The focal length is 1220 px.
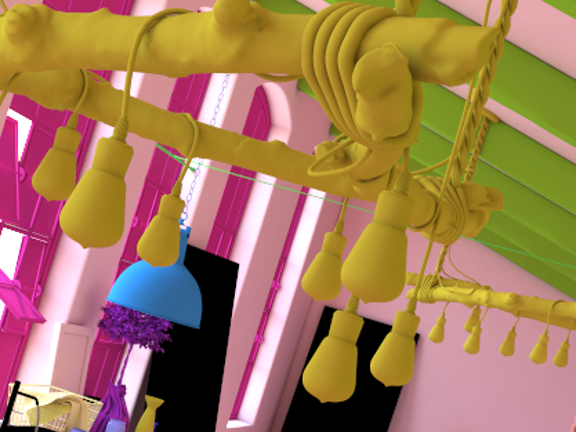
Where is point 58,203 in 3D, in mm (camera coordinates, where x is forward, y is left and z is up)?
(7155, 1325, 67)

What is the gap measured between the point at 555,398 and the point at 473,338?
6353 millimetres

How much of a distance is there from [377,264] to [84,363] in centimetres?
572

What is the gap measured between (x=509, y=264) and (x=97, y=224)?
12.3 meters

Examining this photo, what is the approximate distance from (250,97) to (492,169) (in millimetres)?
2222

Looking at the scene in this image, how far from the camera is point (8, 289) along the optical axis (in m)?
6.72

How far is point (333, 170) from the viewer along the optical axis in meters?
2.13

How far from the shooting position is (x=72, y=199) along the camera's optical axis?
1.93m

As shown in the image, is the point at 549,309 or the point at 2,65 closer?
the point at 2,65

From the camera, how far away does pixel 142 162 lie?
7.66 m

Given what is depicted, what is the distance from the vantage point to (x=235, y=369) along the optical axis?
11.5 meters

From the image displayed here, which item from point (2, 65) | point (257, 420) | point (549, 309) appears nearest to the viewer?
point (2, 65)

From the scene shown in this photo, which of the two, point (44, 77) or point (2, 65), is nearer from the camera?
point (2, 65)

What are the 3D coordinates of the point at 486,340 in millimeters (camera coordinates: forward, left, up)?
(13777, -2255, -1406)

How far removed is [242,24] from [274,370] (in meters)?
11.7

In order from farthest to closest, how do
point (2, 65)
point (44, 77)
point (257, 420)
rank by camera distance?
point (257, 420) > point (44, 77) > point (2, 65)

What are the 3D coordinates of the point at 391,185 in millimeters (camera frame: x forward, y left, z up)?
(2337, -197, 57)

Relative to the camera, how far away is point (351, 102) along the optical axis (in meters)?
1.77

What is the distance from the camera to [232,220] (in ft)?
35.6

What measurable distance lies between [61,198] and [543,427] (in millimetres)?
11376

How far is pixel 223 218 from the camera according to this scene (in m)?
10.5

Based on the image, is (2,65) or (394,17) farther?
(2,65)

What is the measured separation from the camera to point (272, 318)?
13.2m
